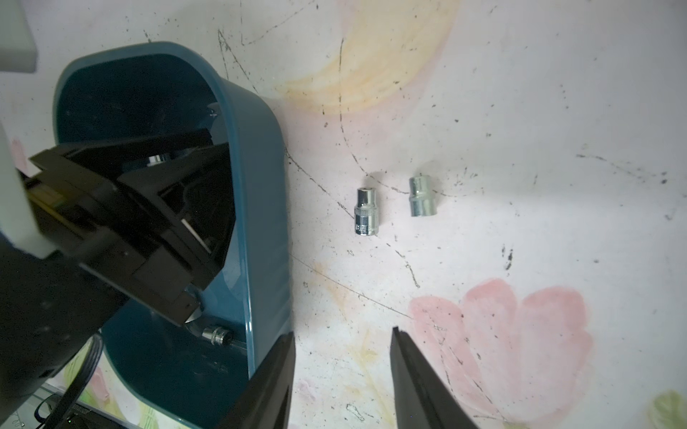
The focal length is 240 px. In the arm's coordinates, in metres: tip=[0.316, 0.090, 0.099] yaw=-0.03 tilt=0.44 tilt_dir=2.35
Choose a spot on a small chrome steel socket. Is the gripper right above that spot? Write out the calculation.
Small chrome steel socket: pixel (366, 210)
Spot straight below the gripper: (380, 264)
Gap right in the image ≈ -0.008 m
Gap up in the image ≈ 0.040 m
Image right, in the arm's axes = (cos(yaw), sin(yaw)) = (cos(-0.03), sin(-0.03)) = (1.000, -0.030)
Image up, in the arm's axes = (-sin(yaw), cos(yaw)) = (0.030, 1.000)
Move = gap right × image right + gap up × image up = -0.008 × (1.000, -0.030) + 0.040 × (0.030, 1.000) = (-0.007, 0.040) m
Goal = tip + move = (0.316, 0.090) + (-0.007, 0.040) = (0.309, 0.130) m
Length of the move = √((-0.007)² + 0.040²) = 0.041 m
Lined up (within 0.02 m)? 0.041 ≥ 0.02, so no
